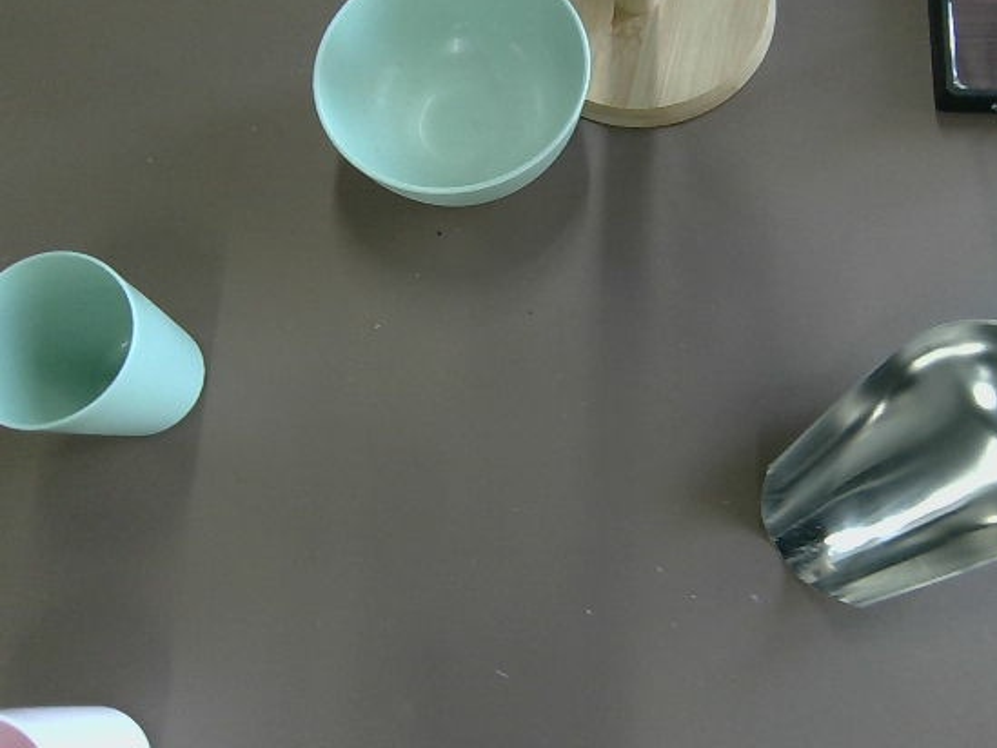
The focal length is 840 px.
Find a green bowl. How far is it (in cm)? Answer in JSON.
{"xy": [454, 62], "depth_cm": 45.6}
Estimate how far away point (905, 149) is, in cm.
44.3
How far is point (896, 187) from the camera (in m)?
0.437
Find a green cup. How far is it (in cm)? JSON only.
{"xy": [95, 362], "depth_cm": 41.9}
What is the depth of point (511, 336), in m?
0.423
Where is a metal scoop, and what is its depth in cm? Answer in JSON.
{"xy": [957, 456], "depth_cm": 37.2}
